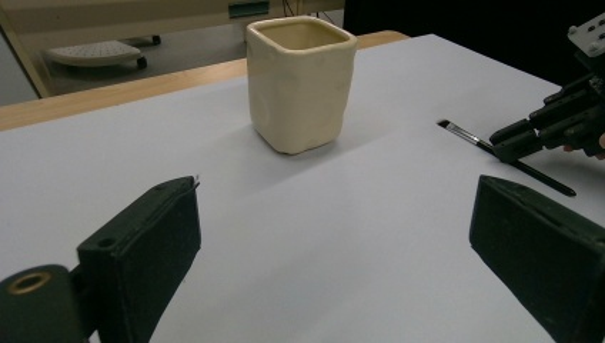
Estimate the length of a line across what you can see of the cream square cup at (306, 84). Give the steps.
Real span ≈ 9.6 cm
Edge pixels: (248, 87), (349, 82)
Span in pixels = √((349 − 248)² + (87 − 82)²) = 101 px
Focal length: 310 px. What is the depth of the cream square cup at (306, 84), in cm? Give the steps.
Distance from the camera = focal length × real span ÷ span in pixels = 310 × 9.6 ÷ 101 = 29.5 cm
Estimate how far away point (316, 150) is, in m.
0.322
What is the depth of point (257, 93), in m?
0.293
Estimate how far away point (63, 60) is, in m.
1.531
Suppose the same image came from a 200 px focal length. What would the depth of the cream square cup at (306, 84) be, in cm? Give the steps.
Distance from the camera = focal length × real span ÷ span in pixels = 200 × 9.6 ÷ 101 = 19.0 cm
